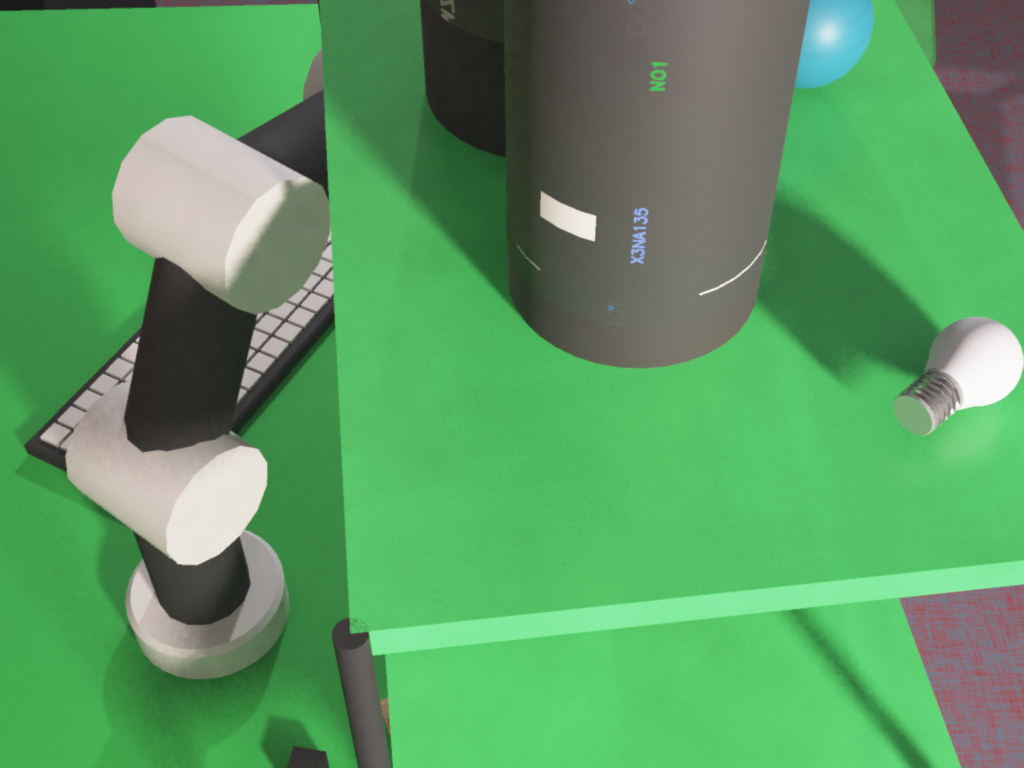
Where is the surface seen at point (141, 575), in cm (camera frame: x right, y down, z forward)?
(-25.1, 13.0, 91.7)

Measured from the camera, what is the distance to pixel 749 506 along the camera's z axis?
0.32 meters

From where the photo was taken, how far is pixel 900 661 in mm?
492

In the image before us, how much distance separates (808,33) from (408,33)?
13.2cm

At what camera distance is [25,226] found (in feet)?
3.96

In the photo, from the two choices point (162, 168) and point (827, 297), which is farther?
point (162, 168)

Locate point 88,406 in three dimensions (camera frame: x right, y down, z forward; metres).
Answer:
(-0.326, 0.017, 1.042)

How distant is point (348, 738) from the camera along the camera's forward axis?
87.4cm

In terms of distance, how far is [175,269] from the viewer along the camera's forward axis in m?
0.73

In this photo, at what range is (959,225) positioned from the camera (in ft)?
1.25

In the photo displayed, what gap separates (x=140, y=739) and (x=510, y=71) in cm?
68.4

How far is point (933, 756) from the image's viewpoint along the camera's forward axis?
46.7 centimetres

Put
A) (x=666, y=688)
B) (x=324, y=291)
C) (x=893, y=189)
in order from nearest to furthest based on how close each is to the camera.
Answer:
(x=893, y=189), (x=666, y=688), (x=324, y=291)

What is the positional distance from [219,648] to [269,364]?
267 millimetres

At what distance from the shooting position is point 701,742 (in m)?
0.47

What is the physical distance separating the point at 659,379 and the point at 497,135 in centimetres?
10.0

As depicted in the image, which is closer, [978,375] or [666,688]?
[978,375]
